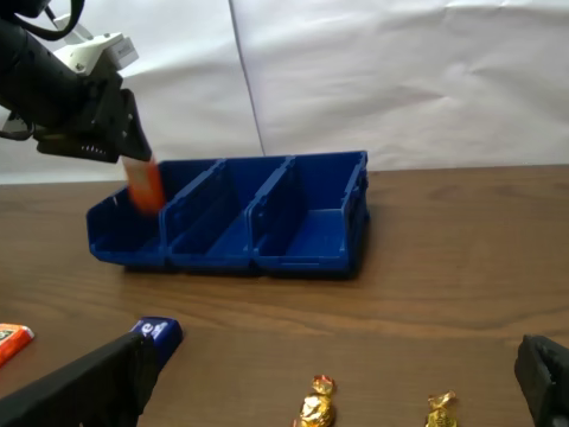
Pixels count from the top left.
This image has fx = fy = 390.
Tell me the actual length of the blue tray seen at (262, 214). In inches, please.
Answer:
12.3 in end to end.
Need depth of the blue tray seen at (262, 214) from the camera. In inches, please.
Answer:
Maybe 15.7 in.
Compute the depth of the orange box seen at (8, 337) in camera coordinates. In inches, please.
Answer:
Looks like 14.1 in.
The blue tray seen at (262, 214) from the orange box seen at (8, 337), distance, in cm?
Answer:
My estimate is 25.9 cm.
